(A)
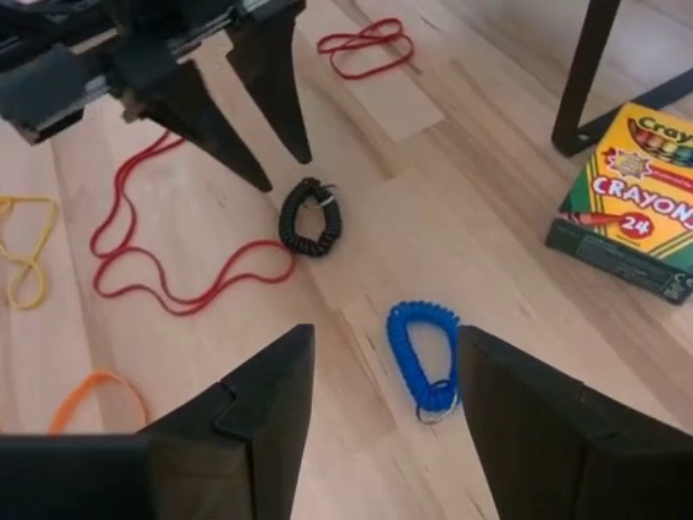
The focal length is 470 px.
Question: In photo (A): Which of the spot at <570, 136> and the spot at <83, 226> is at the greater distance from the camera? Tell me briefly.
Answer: The spot at <83, 226> is the farther one.

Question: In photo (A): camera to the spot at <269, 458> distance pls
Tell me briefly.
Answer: Approximately 6.6 centimetres.

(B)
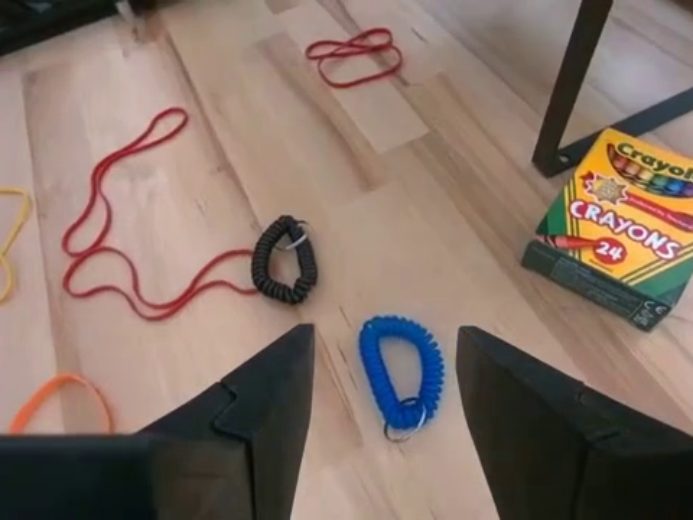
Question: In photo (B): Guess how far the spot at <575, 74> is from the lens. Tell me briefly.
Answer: I'd say 22.7 centimetres.

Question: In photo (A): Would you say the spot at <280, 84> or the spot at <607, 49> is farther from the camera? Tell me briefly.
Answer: The spot at <607, 49> is deeper.

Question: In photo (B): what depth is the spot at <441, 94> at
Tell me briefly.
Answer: 34.5 centimetres, roughly.

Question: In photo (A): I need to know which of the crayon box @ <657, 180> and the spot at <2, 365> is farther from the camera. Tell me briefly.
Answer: The spot at <2, 365> is the farther one.

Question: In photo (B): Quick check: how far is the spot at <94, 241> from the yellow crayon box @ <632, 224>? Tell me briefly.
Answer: Straight line: 32.0 centimetres.

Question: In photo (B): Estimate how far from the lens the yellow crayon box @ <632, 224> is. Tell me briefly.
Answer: Roughly 23.7 centimetres.

